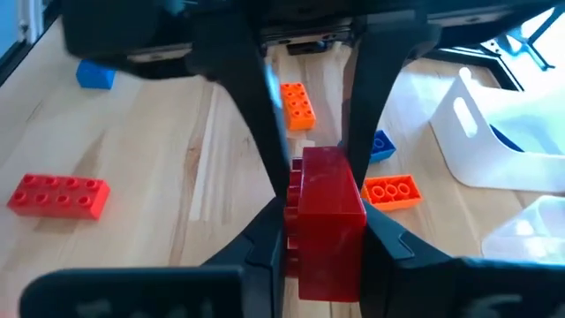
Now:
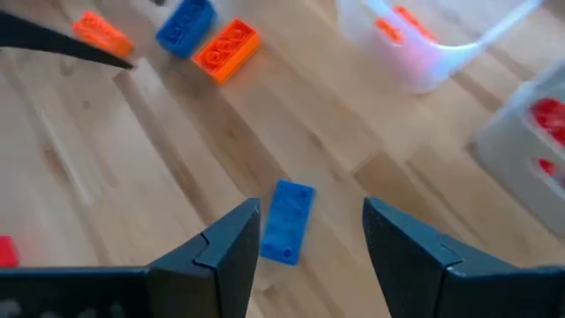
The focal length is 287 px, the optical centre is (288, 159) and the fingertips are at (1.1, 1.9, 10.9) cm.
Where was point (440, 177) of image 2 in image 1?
out of view
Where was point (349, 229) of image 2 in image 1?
out of view
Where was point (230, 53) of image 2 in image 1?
[393, 198]
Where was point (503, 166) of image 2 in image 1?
out of view
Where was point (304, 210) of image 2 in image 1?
out of view
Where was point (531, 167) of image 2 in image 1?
out of view
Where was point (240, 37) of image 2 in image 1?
[405, 192]
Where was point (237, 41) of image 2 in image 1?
[401, 193]
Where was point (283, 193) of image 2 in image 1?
out of view
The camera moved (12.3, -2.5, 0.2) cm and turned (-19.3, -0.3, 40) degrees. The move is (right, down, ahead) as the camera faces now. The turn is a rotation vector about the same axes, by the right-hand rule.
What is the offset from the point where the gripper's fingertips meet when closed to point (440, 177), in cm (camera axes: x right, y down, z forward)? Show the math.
Same point in image 1: out of view, so can't triangulate
Estimated depth ≈ 24.7 cm
Right of the camera = (x − centre x) × depth / focal length = (440 − 288) × 24.7 / 287 = 13.1 cm
Down from the camera = (y − centre y) × depth / focal length = (177 − 159) × 24.7 / 287 = 1.5 cm
From the fingertips = (right, down, depth) − fingertips = (13.1, 1.5, 24.7) − (1.1, 1.9, 10.9) = (12.0, -0.4, 13.8) cm
If I closed now, would that point be between the fingertips? no
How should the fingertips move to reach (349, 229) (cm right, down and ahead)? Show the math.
Same point in image 1: out of view, so can't triangulate
Estimated depth ≈ 24.4 cm
Right of the camera = (x − centre x) × depth / focal length = (349 − 288) × 24.4 / 287 = 5.2 cm
Down from the camera = (y − centre y) × depth / focal length = (229 − 159) × 24.4 / 287 = 6.0 cm
From the fingertips = (right, down, depth) − fingertips = (5.2, 6.0, 24.4) − (1.1, 1.9, 10.9) = (4.1, 4.1, 13.5) cm
If I closed now, would that point be between the fingertips? no
